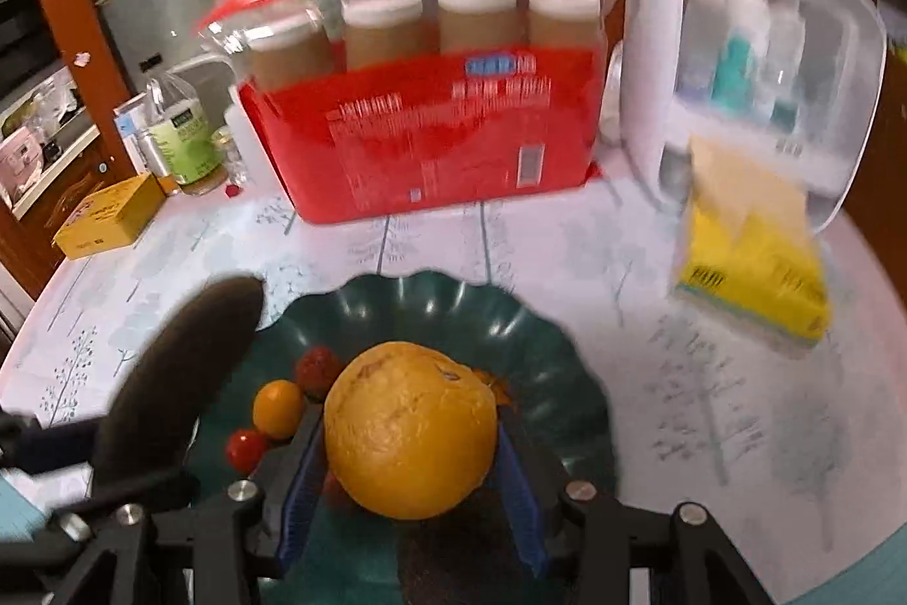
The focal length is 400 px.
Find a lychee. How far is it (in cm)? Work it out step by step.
Location: (318, 364)
Edges: (303, 392), (329, 350)
Span in the image = √((329 - 303)² + (392 - 350)²) = 49 px
Real span ≈ 2.9 cm
Depth = focal length × real span / span in the image = 400 × 2.9 / 49 = 23.7 cm
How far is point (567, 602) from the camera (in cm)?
5.3
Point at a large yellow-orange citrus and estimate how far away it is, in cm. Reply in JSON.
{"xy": [409, 435], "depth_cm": 10.1}
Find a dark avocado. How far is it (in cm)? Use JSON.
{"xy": [454, 572], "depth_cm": 12.8}
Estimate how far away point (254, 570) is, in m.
0.07
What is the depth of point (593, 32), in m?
0.21
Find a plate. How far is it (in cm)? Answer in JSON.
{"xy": [571, 383], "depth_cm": 20.3}
